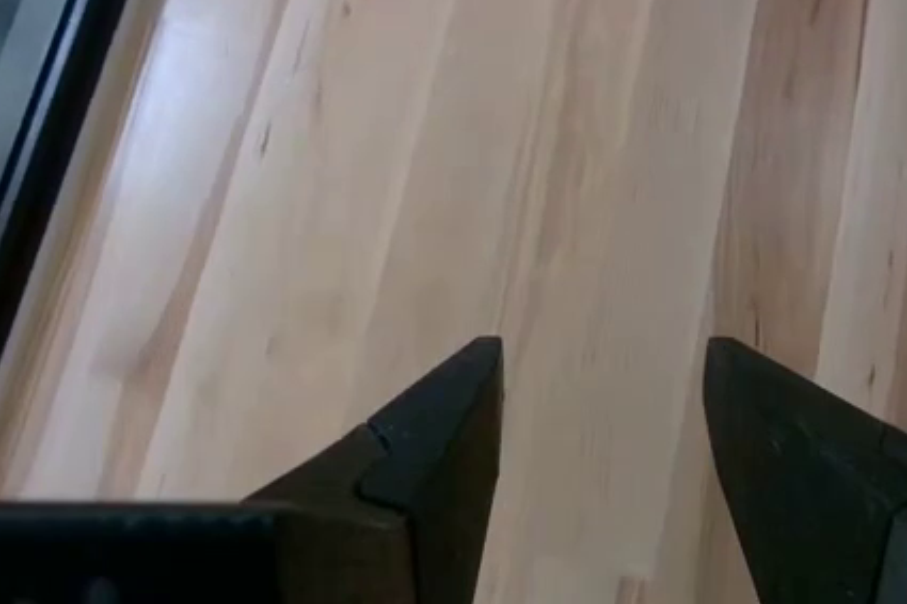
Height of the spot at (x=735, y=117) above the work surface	0 millimeters
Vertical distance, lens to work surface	271 millimeters
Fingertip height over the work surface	160 millimeters
